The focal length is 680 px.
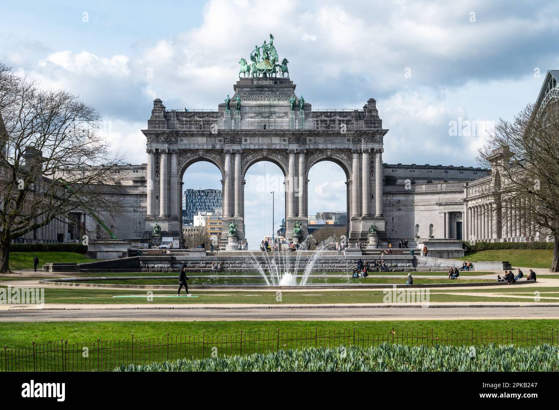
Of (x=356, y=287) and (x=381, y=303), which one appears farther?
(x=356, y=287)

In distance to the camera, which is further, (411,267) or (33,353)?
(411,267)

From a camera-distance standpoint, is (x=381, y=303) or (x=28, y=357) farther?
(x=381, y=303)

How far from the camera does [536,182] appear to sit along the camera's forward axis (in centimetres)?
6122

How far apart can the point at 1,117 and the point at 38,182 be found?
19.2 meters

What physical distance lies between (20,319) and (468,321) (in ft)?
55.6

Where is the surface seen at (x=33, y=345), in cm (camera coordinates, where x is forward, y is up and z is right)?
(1916, -395, -690)

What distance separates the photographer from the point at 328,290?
43.4m

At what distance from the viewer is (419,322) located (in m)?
25.1

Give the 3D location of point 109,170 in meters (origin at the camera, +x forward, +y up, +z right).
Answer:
(62.31, 3.16, -15.47)

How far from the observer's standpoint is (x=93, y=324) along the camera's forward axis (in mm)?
24344

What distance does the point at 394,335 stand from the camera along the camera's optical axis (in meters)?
22.5

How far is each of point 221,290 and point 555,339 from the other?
25.1 metres

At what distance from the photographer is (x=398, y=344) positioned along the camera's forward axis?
18.2 m

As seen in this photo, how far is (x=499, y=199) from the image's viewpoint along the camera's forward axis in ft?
230

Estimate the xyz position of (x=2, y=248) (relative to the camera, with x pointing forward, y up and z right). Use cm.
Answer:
(5694, -360, -2306)

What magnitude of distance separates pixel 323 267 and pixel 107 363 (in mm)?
53396

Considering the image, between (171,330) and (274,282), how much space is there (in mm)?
30010

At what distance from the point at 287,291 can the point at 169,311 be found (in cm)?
1475

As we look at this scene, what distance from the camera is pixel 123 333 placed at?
75.3ft
